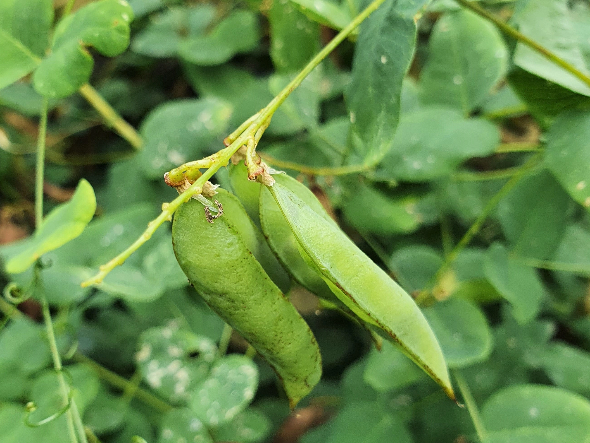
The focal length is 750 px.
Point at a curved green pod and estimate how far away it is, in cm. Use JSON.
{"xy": [362, 283], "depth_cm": 7.7}
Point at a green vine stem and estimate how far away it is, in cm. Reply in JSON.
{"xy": [245, 133], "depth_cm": 7.7}
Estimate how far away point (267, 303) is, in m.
0.08
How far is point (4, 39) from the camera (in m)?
0.12
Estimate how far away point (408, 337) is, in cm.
8.0
